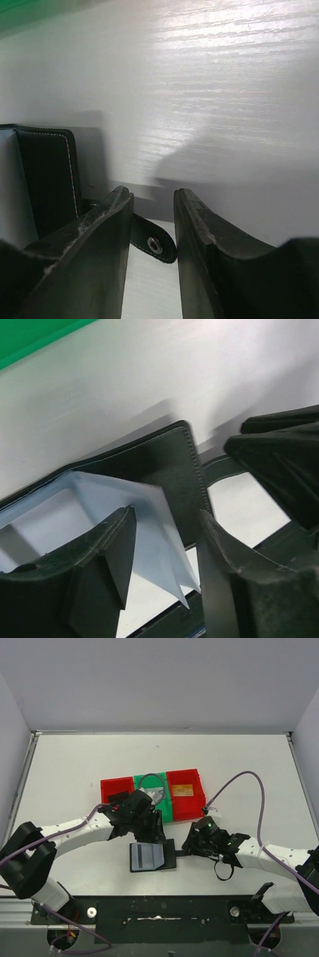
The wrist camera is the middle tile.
How far am I from the holder @ [169, 461], measured at the fingertips? Use metres.
Answer:
Measured from the fingertips, the holder @ [169, 461] is 0.049 meters away.
